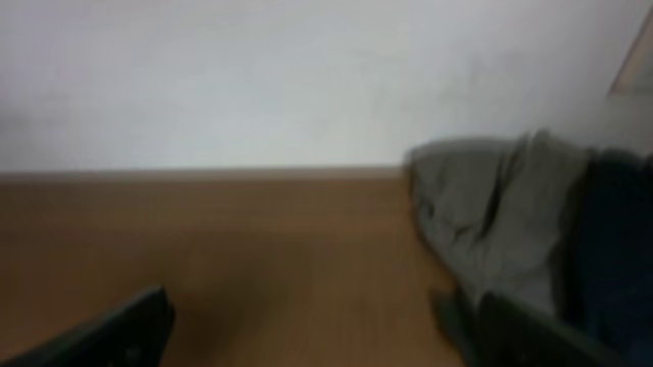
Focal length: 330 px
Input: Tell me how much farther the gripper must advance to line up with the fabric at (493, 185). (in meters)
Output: about 0.353 m
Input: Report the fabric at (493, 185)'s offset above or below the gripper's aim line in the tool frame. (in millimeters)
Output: down by 126 mm
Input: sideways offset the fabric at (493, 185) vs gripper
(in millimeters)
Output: right by 238 mm
